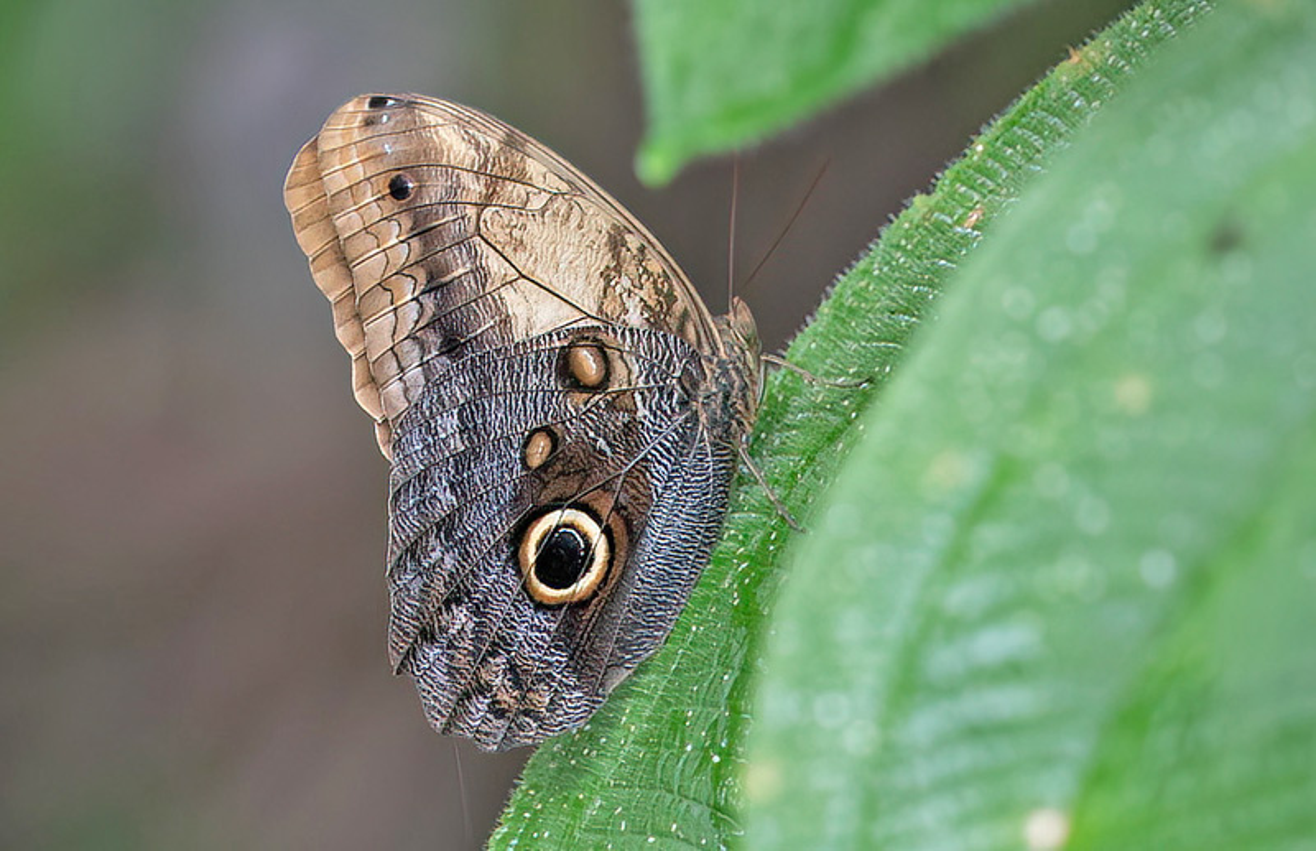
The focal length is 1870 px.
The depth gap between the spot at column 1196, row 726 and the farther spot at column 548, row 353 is 13.3cm.
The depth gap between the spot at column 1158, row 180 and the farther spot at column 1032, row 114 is 6.1cm.
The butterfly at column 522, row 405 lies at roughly 27.2cm from the camera.
